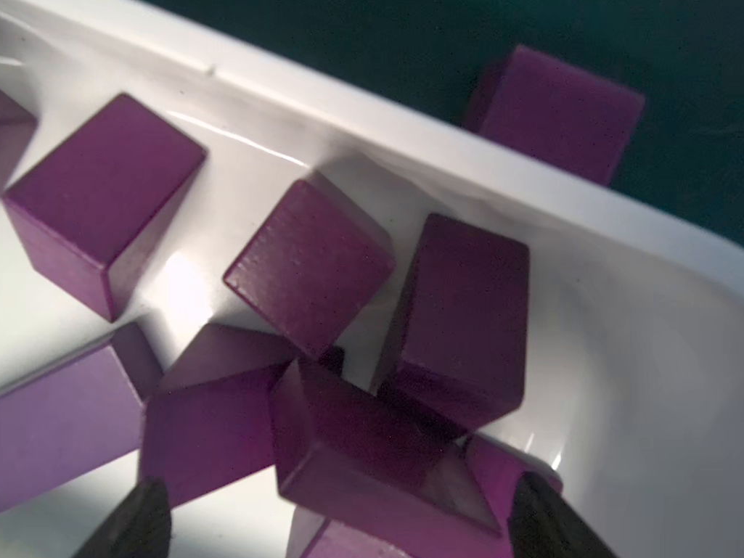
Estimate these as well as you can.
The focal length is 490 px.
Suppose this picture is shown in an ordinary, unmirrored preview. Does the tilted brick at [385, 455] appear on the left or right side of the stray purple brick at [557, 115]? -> left
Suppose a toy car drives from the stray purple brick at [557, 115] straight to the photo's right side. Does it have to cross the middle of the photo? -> no
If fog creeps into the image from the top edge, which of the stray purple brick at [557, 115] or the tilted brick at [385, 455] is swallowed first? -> the stray purple brick
